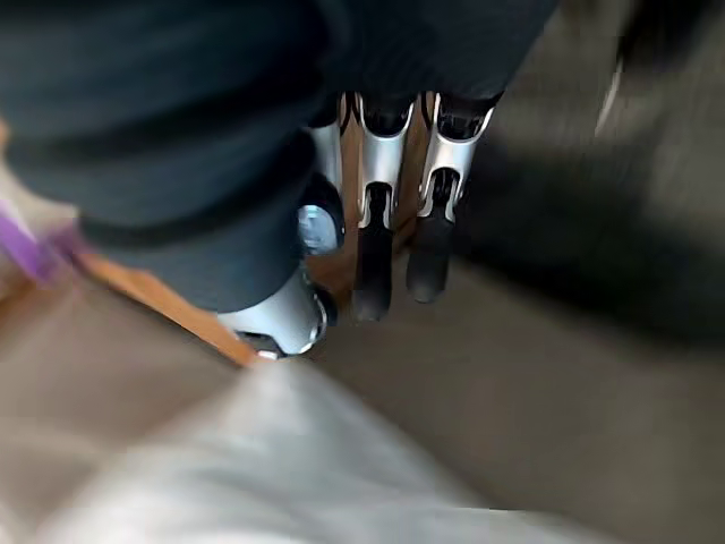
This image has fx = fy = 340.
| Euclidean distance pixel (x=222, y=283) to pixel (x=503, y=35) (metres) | 0.072 |
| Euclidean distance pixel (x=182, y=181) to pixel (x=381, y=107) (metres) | 0.080 |
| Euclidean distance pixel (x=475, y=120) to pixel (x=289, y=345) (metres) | 0.093 |
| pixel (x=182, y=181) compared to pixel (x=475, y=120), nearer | pixel (x=182, y=181) |
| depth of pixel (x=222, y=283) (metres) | 0.068 |
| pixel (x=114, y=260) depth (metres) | 0.062 |
